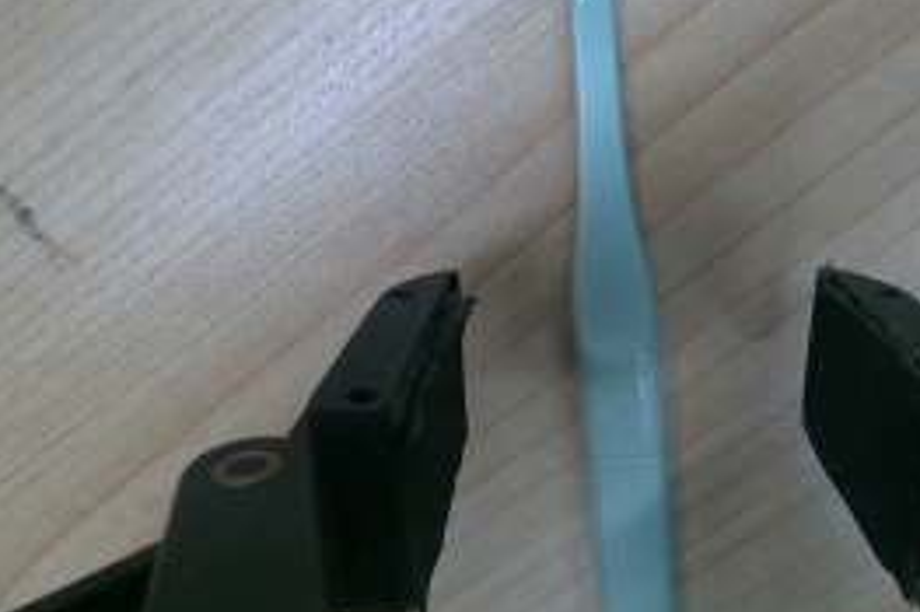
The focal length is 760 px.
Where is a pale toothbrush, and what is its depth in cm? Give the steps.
Pixel: (613, 302)
Opposite edges: (574, 288), (648, 284)
Apparent size = sqrt((648 - 574)^2 + (288 - 284)^2) = 74 px
Actual size ≈ 1.1 cm
Depth = focal length * actual size / apparent size = 760 * 1.1 / 74 = 11.3 cm
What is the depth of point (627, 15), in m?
0.11
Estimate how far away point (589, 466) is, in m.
0.12
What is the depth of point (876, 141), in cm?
11.2
